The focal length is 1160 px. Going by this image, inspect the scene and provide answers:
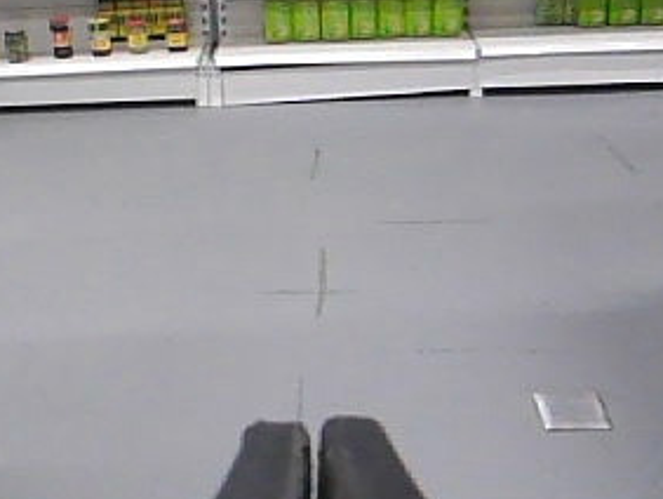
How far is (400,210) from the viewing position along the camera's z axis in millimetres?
2965

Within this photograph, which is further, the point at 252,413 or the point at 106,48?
the point at 106,48

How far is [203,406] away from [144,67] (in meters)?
2.08

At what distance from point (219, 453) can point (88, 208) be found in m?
1.29

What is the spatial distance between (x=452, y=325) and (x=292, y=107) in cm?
174.2

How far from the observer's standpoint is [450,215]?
2.92 meters

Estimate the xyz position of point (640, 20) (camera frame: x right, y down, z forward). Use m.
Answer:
(1.076, -0.802, 4.080)

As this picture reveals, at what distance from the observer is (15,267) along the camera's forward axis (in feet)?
8.87

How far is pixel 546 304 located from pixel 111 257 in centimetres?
102.3

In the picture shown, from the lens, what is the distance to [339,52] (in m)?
3.94

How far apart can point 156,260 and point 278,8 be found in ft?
5.19

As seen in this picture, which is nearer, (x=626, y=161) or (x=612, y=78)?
(x=626, y=161)

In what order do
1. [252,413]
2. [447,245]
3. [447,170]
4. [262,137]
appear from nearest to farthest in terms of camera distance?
[252,413] → [447,245] → [447,170] → [262,137]

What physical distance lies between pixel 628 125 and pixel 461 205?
2.841 feet

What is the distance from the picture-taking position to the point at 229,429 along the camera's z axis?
6.583 ft

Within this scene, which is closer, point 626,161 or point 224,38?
point 626,161

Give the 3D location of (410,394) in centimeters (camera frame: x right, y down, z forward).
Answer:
(13.9, 25.9, 209.7)

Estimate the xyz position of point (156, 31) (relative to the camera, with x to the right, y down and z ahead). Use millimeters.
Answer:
(-613, -759, 4023)

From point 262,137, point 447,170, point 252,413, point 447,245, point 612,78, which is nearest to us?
point 252,413

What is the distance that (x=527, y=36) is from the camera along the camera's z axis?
406.4 cm

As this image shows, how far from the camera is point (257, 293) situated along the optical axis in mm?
2525

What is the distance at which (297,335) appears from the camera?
2329 millimetres

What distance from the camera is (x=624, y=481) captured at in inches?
71.86
